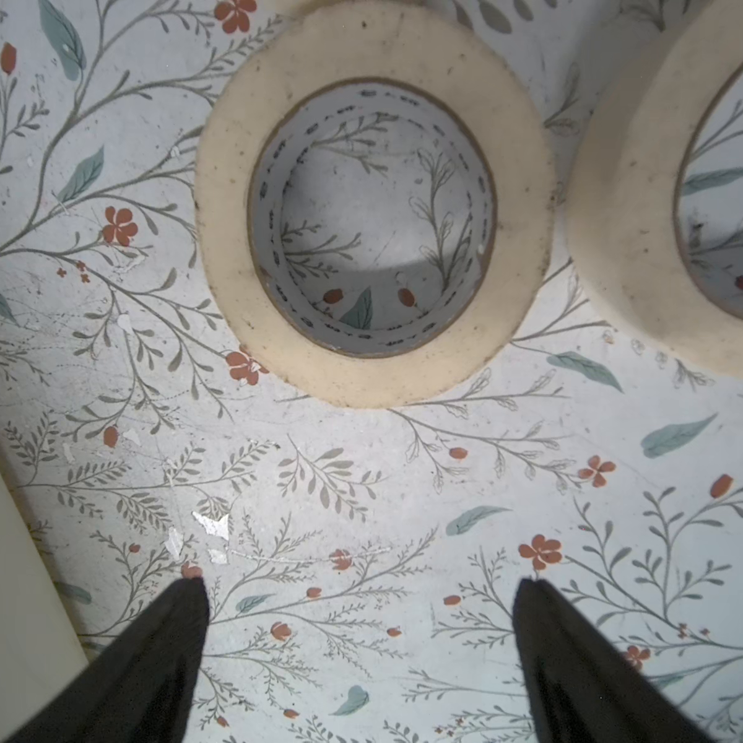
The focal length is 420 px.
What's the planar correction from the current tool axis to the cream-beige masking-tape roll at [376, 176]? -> 0.3 centimeters right; 7.6 centimeters up
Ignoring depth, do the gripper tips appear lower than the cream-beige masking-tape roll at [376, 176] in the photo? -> yes
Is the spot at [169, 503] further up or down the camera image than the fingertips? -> up
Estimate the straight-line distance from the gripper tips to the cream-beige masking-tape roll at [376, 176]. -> 13.9 centimeters
